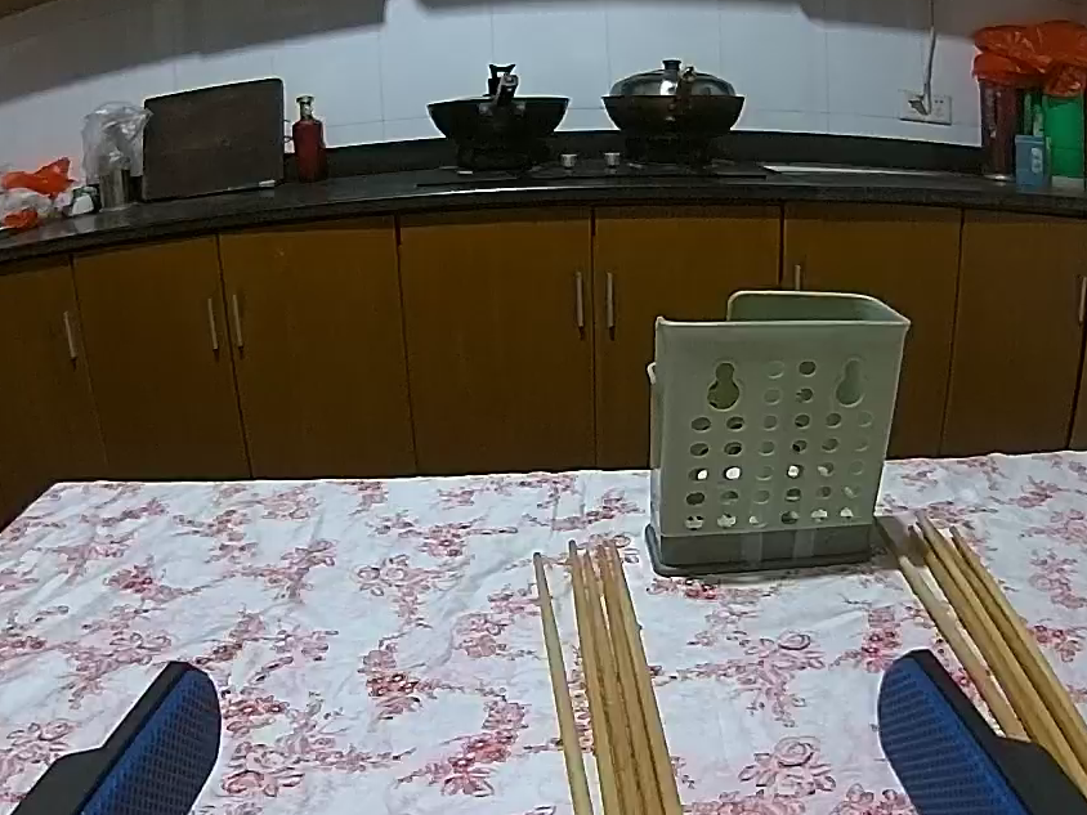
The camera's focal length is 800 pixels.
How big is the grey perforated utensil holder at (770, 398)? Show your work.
True size ≈ 15.8 cm
Opposite edges: (777, 568), (779, 291)
Size in the image = √((779 - 777)² + (568 - 291)²) = 277 px
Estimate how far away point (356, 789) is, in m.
0.286
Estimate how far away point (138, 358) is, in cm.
158.7
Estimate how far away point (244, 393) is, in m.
1.620
